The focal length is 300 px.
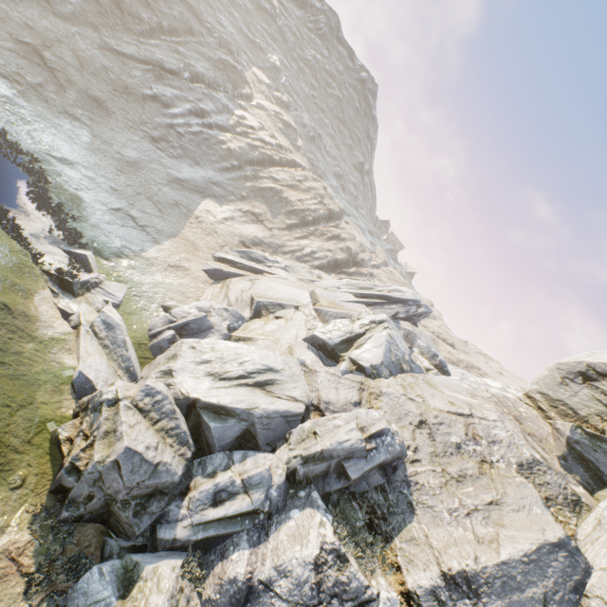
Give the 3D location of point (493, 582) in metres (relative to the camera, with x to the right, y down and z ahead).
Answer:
(5.10, 7.48, 8.13)

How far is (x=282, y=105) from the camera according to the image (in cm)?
5334

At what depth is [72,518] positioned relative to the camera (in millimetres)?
7590

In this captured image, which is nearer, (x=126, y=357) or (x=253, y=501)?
(x=253, y=501)

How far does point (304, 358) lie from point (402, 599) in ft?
31.7

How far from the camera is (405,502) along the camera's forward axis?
10078 mm

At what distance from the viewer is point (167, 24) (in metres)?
33.7

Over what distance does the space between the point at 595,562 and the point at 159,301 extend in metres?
19.8

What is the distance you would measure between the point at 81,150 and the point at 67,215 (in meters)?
7.31

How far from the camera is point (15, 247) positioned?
11406 mm

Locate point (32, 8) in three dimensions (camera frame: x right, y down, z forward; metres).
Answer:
(-19.50, -21.28, 21.86)

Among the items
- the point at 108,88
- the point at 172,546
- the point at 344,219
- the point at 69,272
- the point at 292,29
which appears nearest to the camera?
the point at 172,546

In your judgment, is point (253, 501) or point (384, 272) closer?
point (253, 501)

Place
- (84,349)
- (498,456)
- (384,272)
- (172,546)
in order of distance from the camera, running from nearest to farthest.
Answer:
1. (172,546)
2. (84,349)
3. (498,456)
4. (384,272)

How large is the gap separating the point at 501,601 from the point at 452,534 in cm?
161

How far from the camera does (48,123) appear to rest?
18.8 meters

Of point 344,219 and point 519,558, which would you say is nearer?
point 519,558

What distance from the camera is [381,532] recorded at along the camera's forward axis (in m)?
9.33

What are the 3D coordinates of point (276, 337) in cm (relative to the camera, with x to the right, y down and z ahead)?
(-152, 189, 1708)

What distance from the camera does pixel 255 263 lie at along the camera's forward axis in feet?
84.8

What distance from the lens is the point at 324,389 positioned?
13578 millimetres

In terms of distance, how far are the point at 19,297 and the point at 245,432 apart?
8.94 meters

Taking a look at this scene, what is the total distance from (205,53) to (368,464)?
4796 centimetres
